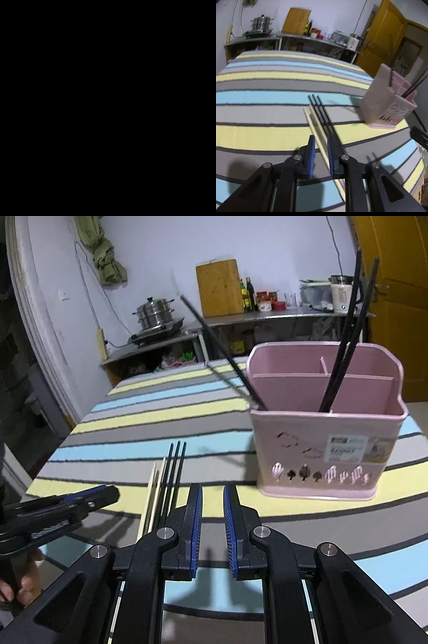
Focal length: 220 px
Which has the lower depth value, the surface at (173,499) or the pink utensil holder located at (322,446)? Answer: The pink utensil holder located at (322,446) sits closer.
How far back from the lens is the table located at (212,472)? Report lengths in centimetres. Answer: It's 27.5 centimeters away.
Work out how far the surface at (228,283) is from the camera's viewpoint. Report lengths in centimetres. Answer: That's 127.0 centimeters.
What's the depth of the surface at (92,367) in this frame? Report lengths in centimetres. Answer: The surface at (92,367) sits about 124.8 centimeters away.
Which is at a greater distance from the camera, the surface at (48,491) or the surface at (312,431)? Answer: The surface at (48,491) sits farther back.
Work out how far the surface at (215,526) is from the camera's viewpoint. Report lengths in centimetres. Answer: The surface at (215,526) sits about 21.1 centimeters away.
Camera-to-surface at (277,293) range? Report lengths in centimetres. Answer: 129.2 centimeters or so.
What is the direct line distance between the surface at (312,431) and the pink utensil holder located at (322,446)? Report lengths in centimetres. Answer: Just about 1.9 centimeters.
